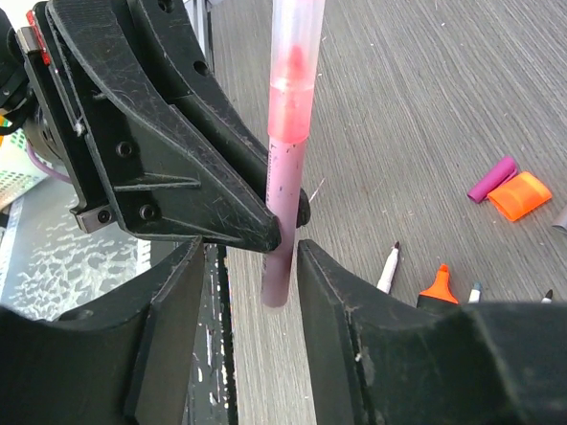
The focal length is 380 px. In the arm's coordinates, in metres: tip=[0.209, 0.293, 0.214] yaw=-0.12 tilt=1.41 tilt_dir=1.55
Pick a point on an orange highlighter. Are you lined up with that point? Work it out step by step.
Orange highlighter: pixel (438, 301)
Spot straight below the gripper: (249, 245)
Error right in the image ≈ 0.052 m
Error up in the image ≈ 0.011 m, after correcting for the viewing angle (in raw pixels, the point is below the landing spot)
Image right, in the arm's axes = (cos(yaw), sin(yaw)) = (cos(-0.12), sin(-0.12)) = (0.993, -0.120)
Image up, in the arm's axes = (-sin(yaw), cos(yaw)) = (0.120, 0.993)
Move = error right · image right + error up · image up = 0.052 · (0.993, -0.120) + 0.011 · (0.120, 0.993) = (0.053, 0.005) m
Target = tip + move = (0.209, 0.293) + (0.053, 0.005) = (0.262, 0.298) m
Length of the move = √(0.053² + 0.005²) = 0.053 m
Lined up (within 0.02 m)? 0.053 ≥ 0.02, so no
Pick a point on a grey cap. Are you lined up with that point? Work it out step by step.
Grey cap: pixel (559, 224)
Spot straight below the gripper: (249, 245)
Error right in the image ≈ 0.139 m
Error up in the image ≈ 0.053 m
Image right, in the arm's axes = (cos(yaw), sin(yaw)) = (cos(-0.12), sin(-0.12)) = (0.993, -0.120)
Image up, in the arm's axes = (-sin(yaw), cos(yaw)) = (0.120, 0.993)
Move = error right · image right + error up · image up = 0.139 · (0.993, -0.120) + 0.053 · (0.120, 0.993) = (0.144, 0.036) m
Target = tip + move = (0.209, 0.293) + (0.144, 0.036) = (0.353, 0.329) m
Length of the move = √(0.144² + 0.036²) = 0.148 m
Lined up (within 0.02 m)? 0.148 ≥ 0.02, so no
